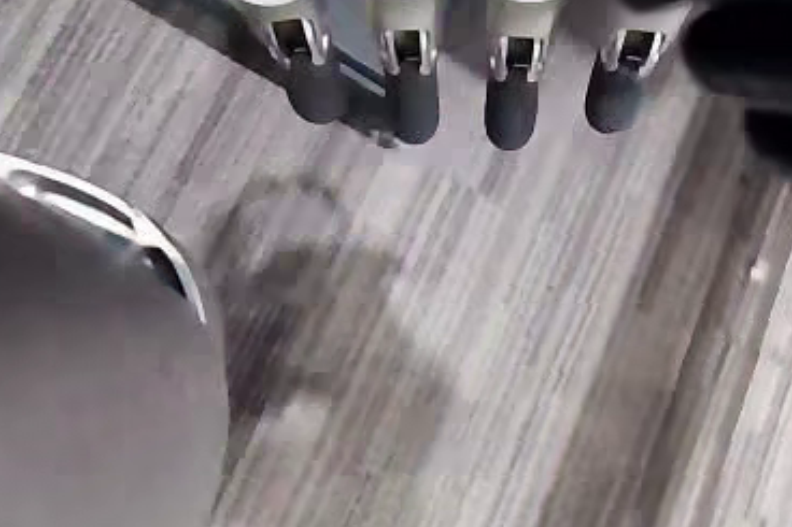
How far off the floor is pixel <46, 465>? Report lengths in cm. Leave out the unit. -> 42.9
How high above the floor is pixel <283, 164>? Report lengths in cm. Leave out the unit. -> 0.0
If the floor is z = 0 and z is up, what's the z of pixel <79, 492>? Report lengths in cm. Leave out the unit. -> 41.9
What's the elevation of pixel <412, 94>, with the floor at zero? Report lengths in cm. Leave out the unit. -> 44.5
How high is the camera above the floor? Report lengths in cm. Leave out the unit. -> 59.7
